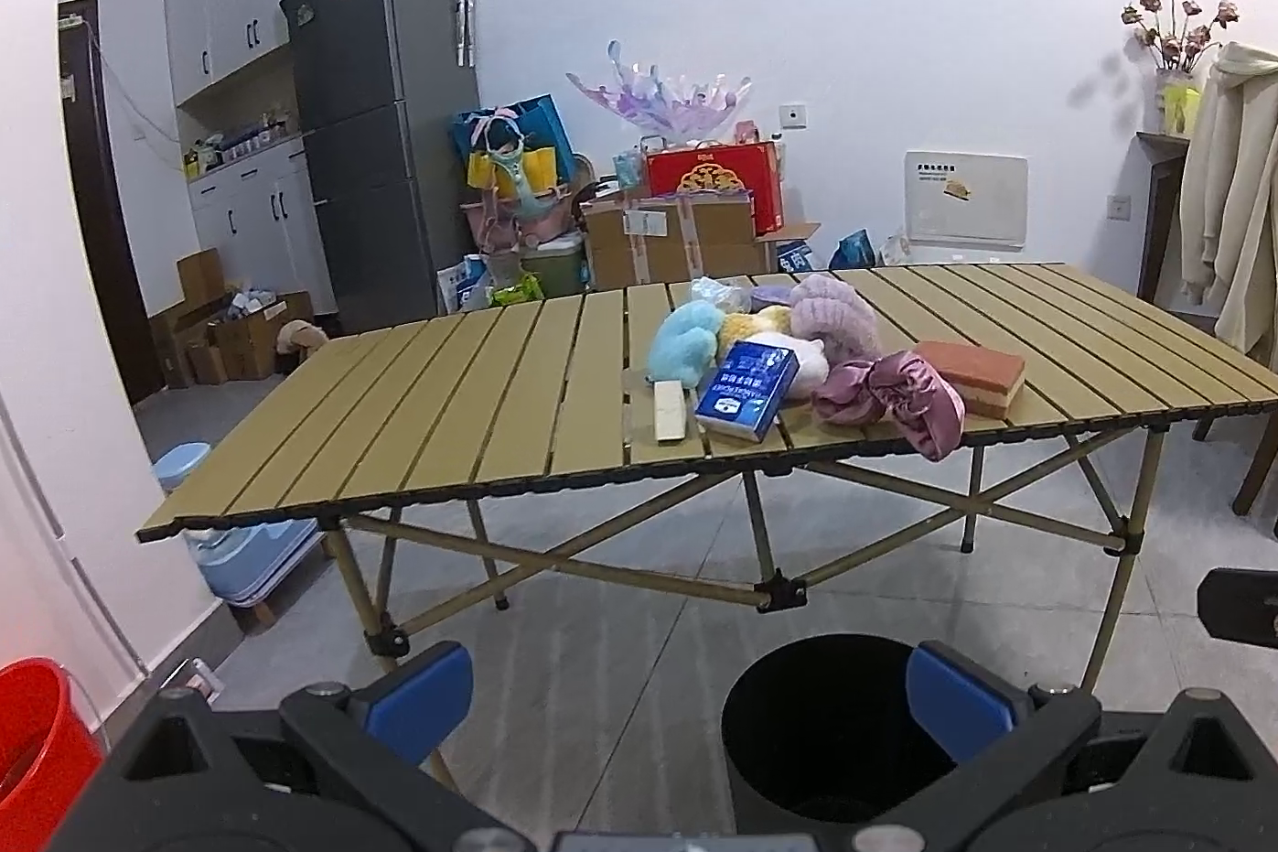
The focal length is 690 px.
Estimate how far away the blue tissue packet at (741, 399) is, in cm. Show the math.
Actual span: about 7.7 cm
Edges: (724, 434), (768, 347)
Span in the image = sqrt((768 - 724)^2 + (434 - 347)^2) = 97 px
Distance from the camera = focal length * actual span / span in the image = 690 * 7.7 / 97 = 54.8 cm
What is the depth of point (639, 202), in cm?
184.7
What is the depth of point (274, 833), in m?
0.05
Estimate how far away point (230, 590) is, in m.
1.05
